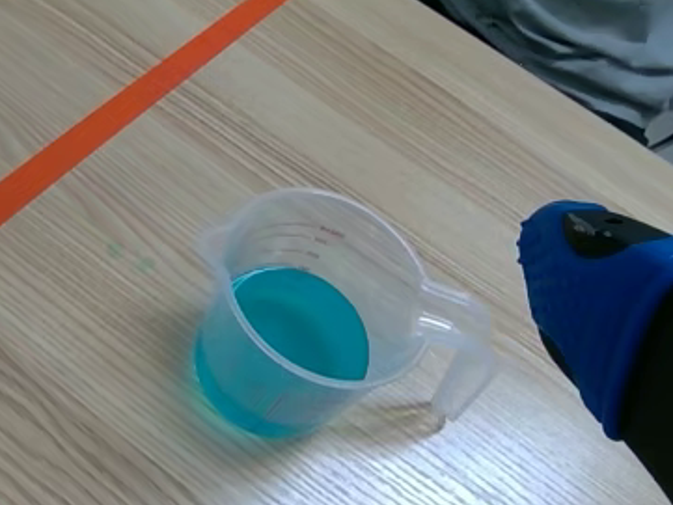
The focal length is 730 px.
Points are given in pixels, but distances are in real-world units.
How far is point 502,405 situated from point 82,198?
248 mm

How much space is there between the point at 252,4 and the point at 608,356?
458 millimetres

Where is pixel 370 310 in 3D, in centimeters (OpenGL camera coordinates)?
(1.5, -2.7, -34.7)

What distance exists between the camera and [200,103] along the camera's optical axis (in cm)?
44.1

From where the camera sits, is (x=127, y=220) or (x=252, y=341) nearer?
(x=252, y=341)

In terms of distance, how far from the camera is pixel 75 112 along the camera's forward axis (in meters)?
0.408

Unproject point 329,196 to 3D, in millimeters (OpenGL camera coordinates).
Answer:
(-4, 25, -319)

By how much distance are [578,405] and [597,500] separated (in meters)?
0.050

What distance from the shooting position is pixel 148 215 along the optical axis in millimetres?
388

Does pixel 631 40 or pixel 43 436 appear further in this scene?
pixel 631 40

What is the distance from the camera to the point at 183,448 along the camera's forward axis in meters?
0.331

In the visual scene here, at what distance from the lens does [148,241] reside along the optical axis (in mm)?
380

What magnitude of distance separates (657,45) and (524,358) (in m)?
0.558

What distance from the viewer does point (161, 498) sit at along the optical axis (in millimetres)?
317

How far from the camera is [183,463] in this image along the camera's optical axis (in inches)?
12.88

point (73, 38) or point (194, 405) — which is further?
point (73, 38)

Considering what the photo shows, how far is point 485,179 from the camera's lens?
48.1 centimetres
